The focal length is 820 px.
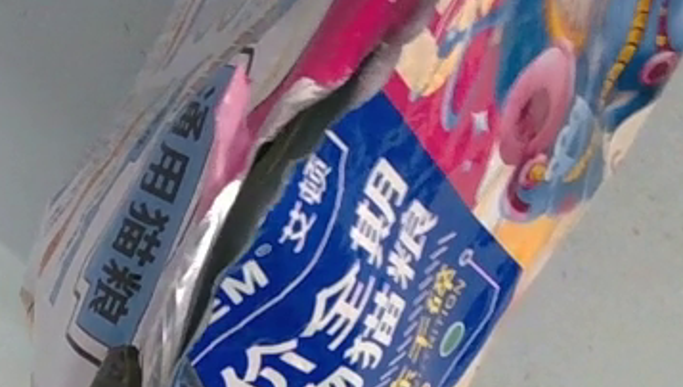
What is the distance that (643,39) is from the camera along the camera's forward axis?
0.879 feet

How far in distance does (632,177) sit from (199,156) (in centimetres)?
30.4

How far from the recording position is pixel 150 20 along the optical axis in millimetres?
434

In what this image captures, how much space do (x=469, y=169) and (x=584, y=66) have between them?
0.055m

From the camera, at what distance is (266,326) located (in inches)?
6.56

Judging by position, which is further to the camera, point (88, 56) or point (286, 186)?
point (88, 56)

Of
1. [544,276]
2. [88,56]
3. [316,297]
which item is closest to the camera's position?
[316,297]

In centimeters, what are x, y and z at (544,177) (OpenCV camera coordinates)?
(5.4, -0.4, 24.5)

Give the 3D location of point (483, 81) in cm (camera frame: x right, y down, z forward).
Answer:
(2.9, -2.4, 19.3)

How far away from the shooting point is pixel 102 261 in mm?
156

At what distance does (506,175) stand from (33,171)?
0.946ft

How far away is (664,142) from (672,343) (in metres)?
0.089

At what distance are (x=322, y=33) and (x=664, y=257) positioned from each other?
0.987ft

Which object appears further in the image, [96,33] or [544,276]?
[96,33]

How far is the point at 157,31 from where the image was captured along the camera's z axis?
433 mm

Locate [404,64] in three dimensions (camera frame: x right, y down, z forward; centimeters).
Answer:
(1.1, -2.4, 16.3)

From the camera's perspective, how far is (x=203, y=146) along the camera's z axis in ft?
0.463

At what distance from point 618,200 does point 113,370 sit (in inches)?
12.72

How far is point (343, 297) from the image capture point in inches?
7.06

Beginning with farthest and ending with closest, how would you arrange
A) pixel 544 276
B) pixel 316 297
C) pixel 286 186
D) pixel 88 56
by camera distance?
pixel 88 56 → pixel 544 276 → pixel 316 297 → pixel 286 186

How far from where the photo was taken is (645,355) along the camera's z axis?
0.395 metres

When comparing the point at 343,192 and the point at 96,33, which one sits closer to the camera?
the point at 343,192

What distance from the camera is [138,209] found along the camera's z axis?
0.152m
